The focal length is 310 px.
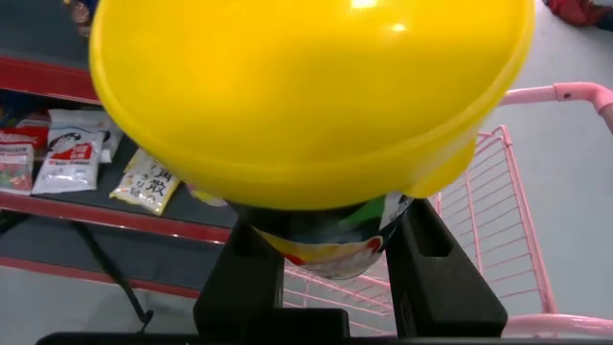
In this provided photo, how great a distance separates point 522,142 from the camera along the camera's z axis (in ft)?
5.616

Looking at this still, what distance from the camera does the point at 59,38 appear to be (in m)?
0.405

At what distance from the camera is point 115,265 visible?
103.0cm

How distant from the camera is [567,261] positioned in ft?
4.544

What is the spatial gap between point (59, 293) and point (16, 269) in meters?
0.179

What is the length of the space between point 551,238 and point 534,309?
390 millimetres

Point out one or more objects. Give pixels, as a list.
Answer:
- yellow-lidded can [316,96]

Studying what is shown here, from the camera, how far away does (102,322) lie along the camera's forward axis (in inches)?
39.40

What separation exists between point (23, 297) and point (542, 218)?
210.3 cm

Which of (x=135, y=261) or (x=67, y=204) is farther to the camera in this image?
(x=135, y=261)

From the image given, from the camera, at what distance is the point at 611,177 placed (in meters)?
1.654

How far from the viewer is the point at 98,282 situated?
1.052m

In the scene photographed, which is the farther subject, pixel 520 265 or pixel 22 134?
pixel 520 265

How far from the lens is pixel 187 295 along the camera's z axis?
104.1cm

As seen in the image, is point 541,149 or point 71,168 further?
point 541,149

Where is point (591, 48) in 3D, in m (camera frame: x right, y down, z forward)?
(2.202, -0.961, 2.387)

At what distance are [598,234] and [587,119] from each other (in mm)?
772

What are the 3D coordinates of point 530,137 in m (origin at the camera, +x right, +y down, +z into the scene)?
(1.263, -0.202, 1.737)
